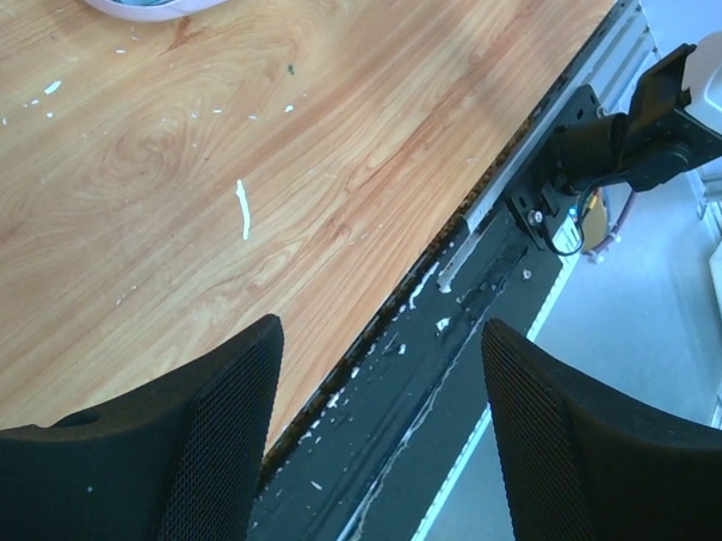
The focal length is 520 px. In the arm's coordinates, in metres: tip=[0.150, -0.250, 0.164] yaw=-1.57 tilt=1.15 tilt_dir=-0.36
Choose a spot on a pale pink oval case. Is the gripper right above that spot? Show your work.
Pale pink oval case: pixel (135, 14)
Where the gripper would land: (194, 327)
Error right in the picture ~ -0.048 m
Error up in the picture ~ 0.148 m
Picture right, in the arm's axes = (cos(yaw), sin(yaw)) = (cos(-1.57), sin(-1.57)) = (0.001, -1.000)
Picture up, in the arm's axes = (-sin(yaw), cos(yaw)) = (1.000, 0.001)
Move = error right * picture right + error up * picture up = -0.048 * (0.001, -1.000) + 0.148 * (1.000, 0.001) = (0.148, 0.048) m
Goal = tip + move = (0.150, -0.250) + (0.148, 0.048) = (0.298, -0.202) m
Length of the move = sqrt(0.148**2 + 0.048**2) = 0.156 m
Lined up (within 0.02 m)? 0.156 >= 0.02, so no
